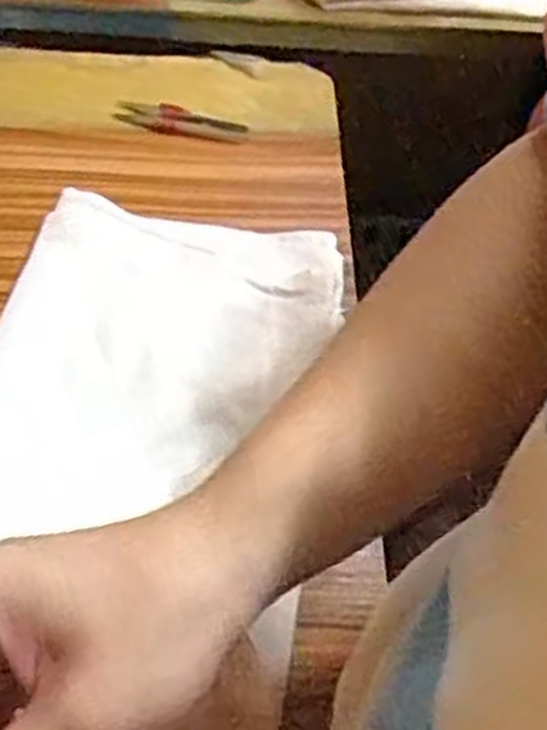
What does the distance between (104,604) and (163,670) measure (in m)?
0.026

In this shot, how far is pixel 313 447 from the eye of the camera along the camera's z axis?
0.351m

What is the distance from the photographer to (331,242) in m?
0.645

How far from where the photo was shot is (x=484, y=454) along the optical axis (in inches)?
15.05

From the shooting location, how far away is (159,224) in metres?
0.651

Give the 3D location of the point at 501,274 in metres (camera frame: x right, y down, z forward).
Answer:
(0.087, -0.036, 0.384)

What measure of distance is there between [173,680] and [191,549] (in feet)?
0.128

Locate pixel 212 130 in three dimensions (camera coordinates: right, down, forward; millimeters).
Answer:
(-46, -176, 719)

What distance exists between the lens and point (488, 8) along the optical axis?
2.788 feet

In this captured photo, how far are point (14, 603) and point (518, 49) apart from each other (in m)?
0.719

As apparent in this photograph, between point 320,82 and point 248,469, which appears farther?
point 320,82

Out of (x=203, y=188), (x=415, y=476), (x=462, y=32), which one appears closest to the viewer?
(x=415, y=476)

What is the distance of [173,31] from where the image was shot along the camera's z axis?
32.78 inches

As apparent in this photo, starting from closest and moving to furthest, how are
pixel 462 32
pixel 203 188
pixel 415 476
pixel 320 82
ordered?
pixel 415 476, pixel 203 188, pixel 320 82, pixel 462 32

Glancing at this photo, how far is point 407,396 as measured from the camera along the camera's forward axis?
370 millimetres

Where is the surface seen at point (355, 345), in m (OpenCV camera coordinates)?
(0.031, -0.008, 0.378)

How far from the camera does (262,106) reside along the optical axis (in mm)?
745

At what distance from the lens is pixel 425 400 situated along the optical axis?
0.373m

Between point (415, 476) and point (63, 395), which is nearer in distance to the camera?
point (415, 476)

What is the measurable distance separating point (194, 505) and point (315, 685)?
0.182m

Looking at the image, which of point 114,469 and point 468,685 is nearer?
point 468,685

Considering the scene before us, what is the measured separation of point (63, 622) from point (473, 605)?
12.8 cm

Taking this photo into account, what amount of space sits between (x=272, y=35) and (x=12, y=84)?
0.239 metres
